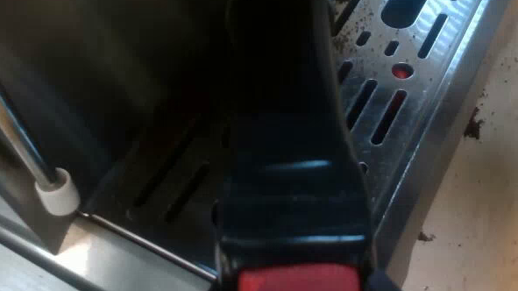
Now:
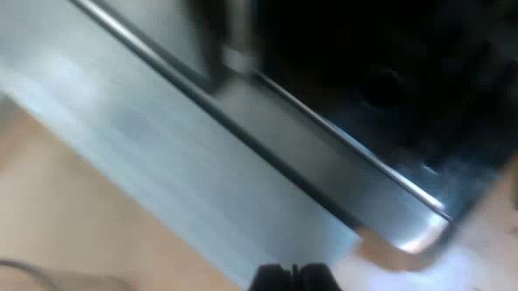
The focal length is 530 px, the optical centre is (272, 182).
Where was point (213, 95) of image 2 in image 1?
[54, 251]
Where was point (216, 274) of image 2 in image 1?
out of view
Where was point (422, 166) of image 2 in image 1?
hidden
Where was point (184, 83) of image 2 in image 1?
[25, 246]
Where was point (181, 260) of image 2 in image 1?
out of view
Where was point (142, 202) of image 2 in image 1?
out of view
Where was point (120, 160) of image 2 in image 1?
out of view
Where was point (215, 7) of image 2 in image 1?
[5, 145]
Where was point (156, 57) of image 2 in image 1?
out of view
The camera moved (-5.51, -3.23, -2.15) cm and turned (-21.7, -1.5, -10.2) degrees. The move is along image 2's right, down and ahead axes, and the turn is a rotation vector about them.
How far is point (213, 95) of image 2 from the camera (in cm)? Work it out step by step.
Match in image 1: (54, 251)
Lens distortion: small
Without the rotation = (54, 251) rotated by (21.7, 1.5, 10.2) degrees = (72, 8)
Disparity in x = 72 - 213 = -141 px
Pixels from centre = 72 - 272 = -200 px
Depth = (focal length * move right - pixels from centre * move ahead) / disparity = (530 * (-5.51) - (-200) * (-2.15)) / (-141) = (-2920.3 - 430) / (-141) = -3350.3 / (-141) = 23.8 cm
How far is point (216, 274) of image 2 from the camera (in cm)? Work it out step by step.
Match in image 1: out of view, so can't triangulate
Depth by eye: about 27.9 cm
